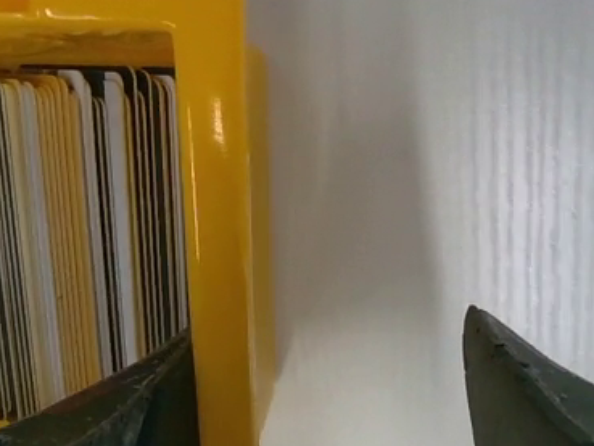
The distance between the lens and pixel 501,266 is 17.8 cm.
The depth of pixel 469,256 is 17.9 cm.
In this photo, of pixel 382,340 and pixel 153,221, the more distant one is pixel 382,340.
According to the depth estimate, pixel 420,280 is 18.2 cm from the camera.
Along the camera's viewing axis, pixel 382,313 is 18.5 cm out.
